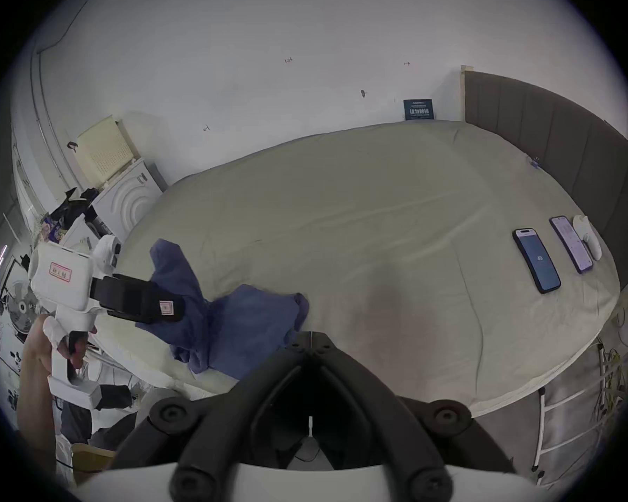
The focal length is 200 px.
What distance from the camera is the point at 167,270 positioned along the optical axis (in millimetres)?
230

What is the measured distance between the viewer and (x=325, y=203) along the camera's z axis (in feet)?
1.592

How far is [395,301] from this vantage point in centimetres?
28.4

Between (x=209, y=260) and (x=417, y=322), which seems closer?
(x=417, y=322)

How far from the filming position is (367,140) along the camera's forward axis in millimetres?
733

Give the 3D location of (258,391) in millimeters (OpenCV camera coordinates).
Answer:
(-18, 47, 54)

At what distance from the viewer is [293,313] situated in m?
0.294

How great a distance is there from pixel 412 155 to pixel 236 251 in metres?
0.606

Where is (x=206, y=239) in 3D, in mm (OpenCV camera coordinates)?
(-318, -34, 534)

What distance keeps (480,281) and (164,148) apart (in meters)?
1.835

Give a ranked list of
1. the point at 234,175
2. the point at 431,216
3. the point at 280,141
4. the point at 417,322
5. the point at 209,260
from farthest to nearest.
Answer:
the point at 280,141
the point at 234,175
the point at 209,260
the point at 431,216
the point at 417,322

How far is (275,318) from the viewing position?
293 mm

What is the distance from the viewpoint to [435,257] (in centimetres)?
30.7

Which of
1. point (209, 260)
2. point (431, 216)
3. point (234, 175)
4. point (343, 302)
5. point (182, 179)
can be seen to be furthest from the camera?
point (182, 179)

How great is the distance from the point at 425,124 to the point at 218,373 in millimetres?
1196

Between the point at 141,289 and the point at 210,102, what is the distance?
4.107 ft

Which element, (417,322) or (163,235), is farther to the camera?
(163,235)

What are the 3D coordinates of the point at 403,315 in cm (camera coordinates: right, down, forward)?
(13.3, 9.6, 26.6)

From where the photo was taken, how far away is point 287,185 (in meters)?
0.613

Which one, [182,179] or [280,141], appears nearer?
[280,141]

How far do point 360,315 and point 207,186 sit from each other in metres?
0.942

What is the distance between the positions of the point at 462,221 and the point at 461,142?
0.483 metres

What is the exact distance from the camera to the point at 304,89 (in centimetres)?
83.7
